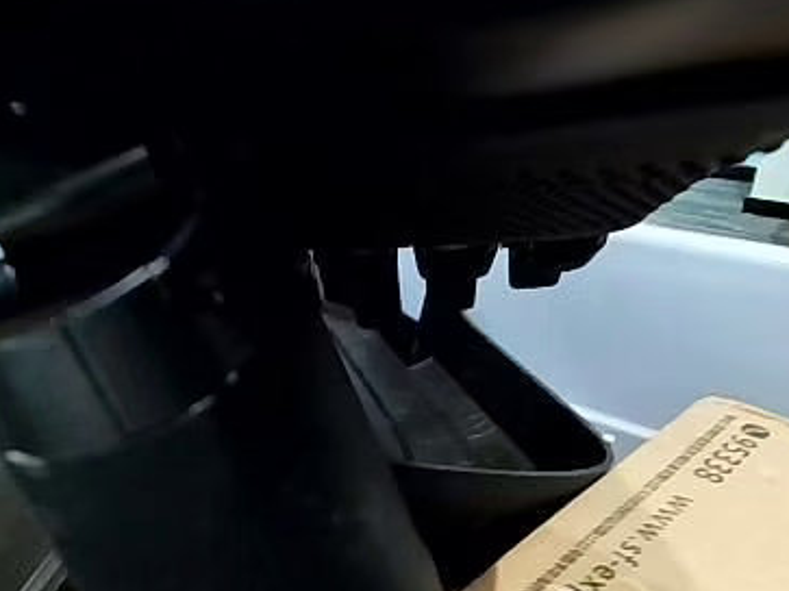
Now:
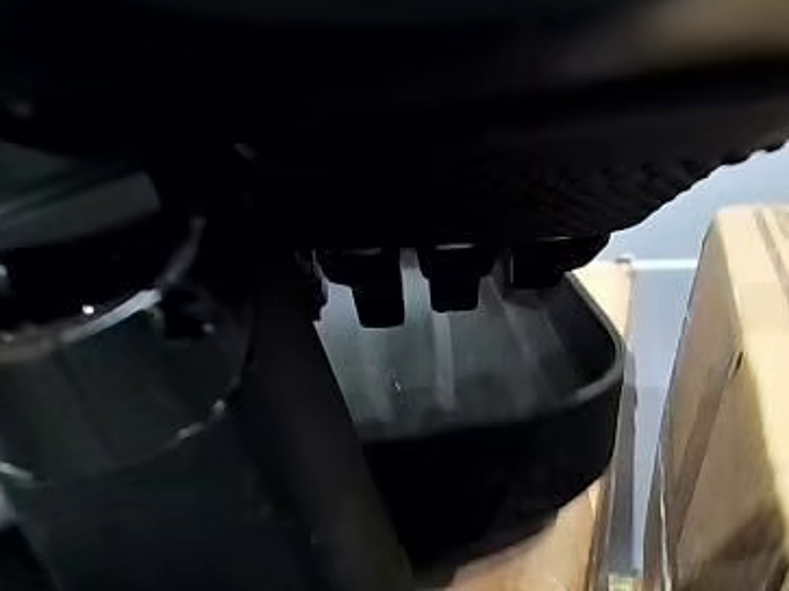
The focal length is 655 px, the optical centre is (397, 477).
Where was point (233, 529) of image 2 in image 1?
moved
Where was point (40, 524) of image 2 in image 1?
on the gripper
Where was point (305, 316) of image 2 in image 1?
on the gripper
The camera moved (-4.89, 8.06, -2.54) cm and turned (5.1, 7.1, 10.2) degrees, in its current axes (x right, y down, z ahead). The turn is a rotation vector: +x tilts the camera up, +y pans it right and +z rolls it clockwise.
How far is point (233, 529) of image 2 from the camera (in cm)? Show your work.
Same point in image 1: it moved, so can't triangulate
Depth by eye ≈ 6.5 cm
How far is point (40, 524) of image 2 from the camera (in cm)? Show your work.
Same point in image 1: it moves with the camera, so can't triangulate
Depth by eye ≈ 6.5 cm
